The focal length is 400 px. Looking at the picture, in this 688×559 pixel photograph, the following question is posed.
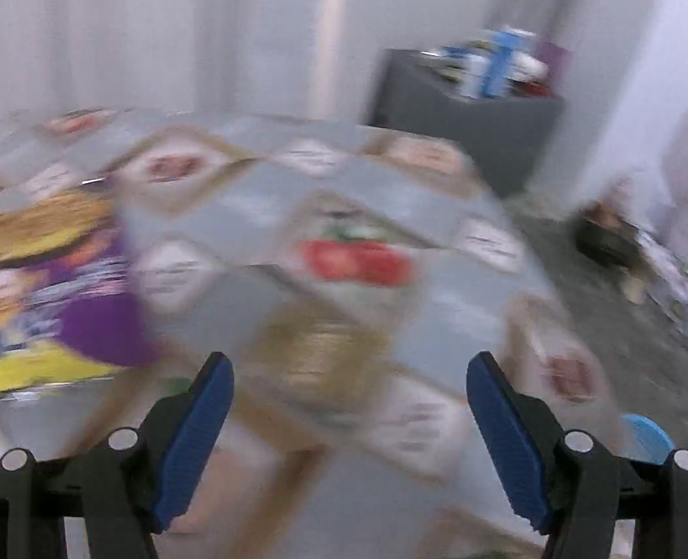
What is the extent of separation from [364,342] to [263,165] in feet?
0.723

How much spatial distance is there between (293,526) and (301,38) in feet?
3.348

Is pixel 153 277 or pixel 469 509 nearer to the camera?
pixel 469 509

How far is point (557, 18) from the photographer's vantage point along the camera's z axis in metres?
1.059

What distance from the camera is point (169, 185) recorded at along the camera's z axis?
0.349 m

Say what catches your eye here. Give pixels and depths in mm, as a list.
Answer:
- patterned cloth (345,226): 352 mm
- basket (644,432): 543 mm

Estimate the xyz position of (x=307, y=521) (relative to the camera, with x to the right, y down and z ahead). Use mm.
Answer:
(-19, 129, 187)

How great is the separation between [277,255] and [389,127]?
832mm

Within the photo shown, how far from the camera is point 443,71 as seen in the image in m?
0.916

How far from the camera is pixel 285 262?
1.023 ft

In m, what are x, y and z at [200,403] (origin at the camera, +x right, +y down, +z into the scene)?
(-0.035, 0.031, 0.092)

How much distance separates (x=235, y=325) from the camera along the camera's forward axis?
0.265 m

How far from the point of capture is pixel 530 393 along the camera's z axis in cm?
26.1

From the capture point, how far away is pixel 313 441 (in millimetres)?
220

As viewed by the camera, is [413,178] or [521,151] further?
[521,151]

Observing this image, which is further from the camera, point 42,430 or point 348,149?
point 348,149

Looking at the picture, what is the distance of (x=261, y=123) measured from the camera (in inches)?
17.72

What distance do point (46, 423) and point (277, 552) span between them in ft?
0.514
